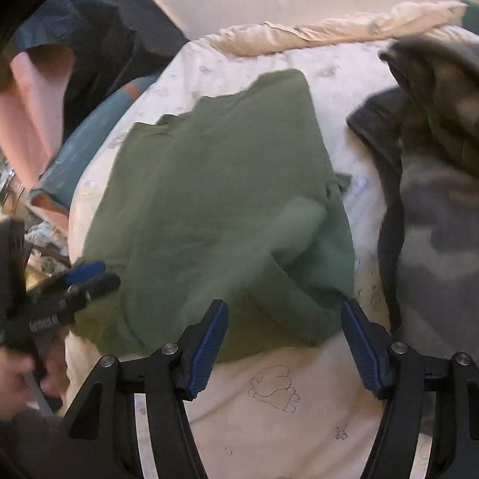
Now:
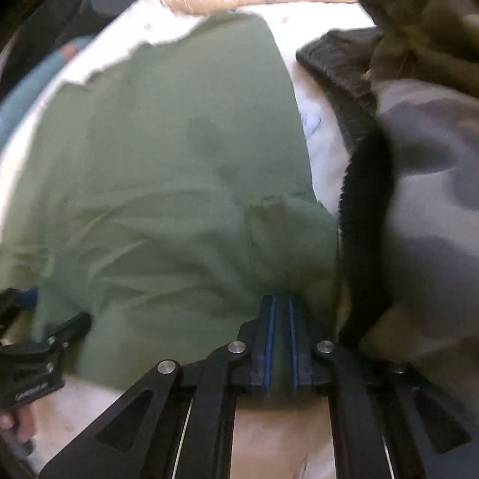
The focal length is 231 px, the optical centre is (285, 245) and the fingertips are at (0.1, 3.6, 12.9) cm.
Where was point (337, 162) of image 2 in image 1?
[377, 216]
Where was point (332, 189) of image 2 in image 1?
[372, 236]
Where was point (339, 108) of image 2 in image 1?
[383, 169]
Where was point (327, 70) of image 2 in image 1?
[370, 138]
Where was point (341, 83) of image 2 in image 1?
[381, 150]
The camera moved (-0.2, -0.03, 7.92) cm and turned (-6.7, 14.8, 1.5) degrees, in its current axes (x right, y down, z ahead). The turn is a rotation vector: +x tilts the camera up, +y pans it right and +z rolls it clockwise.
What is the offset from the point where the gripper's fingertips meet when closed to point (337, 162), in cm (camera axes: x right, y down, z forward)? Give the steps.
Match in image 1: (377, 216)
Lens distortion: too large to triangulate
Depth by eye ≈ 14.7 cm
Right of the camera ≈ 3.5 cm
Down from the camera ≈ -5.6 cm
Offset = (right, down, depth) − fingertips = (3.5, -5.6, 14.7) − (0.1, 3.6, 12.9) = (3.4, -9.2, 1.8) cm
Would closing now pinch that exact spot? no
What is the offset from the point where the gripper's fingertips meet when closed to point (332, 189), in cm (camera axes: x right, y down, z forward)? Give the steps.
Match in image 1: (372, 236)
Lens distortion: too large to triangulate
Depth by eye ≈ 14.1 cm
Right of the camera ≈ 2.9 cm
Down from the camera ≈ -3.6 cm
Offset = (right, down, depth) − fingertips = (2.9, -3.6, 14.1) − (0.1, 3.6, 12.9) = (2.8, -7.2, 1.2) cm
Would closing now pinch that exact spot? no
